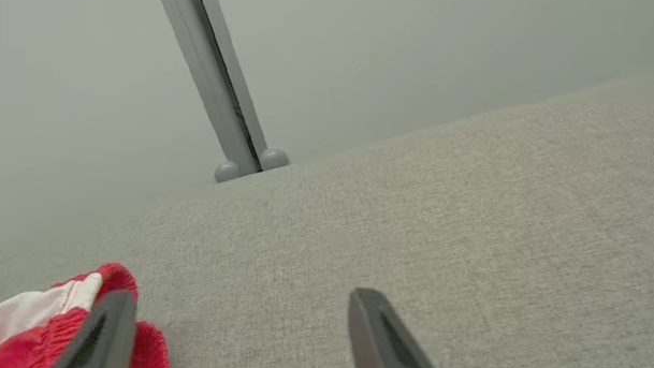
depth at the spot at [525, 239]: 0.267 meters.
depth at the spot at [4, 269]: 0.389 meters.
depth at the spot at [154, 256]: 0.337 meters.
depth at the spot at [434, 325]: 0.231 meters.
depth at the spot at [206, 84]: 0.700 meters.
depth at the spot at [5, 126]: 0.701 meters.
